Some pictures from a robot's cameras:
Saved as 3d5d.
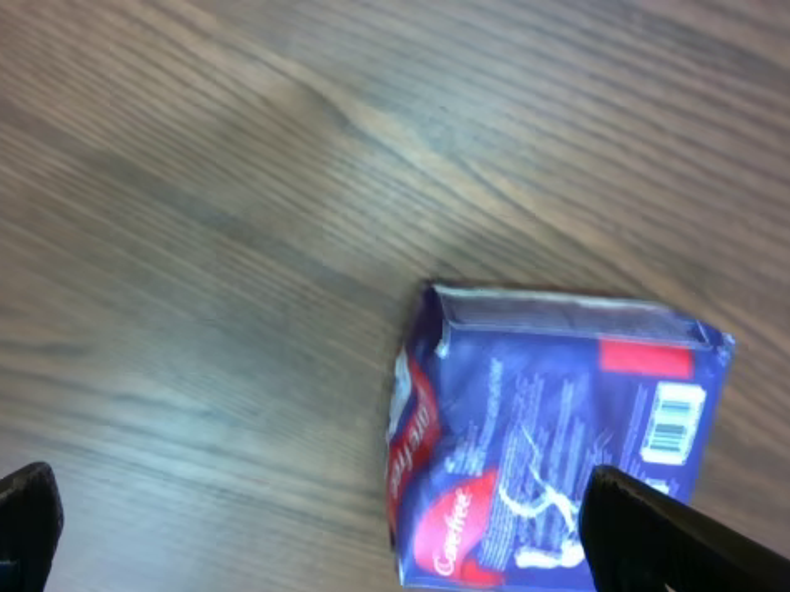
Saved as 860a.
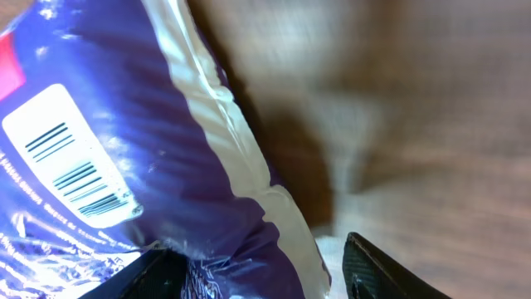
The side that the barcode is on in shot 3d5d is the right.
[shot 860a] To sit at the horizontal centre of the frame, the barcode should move right.
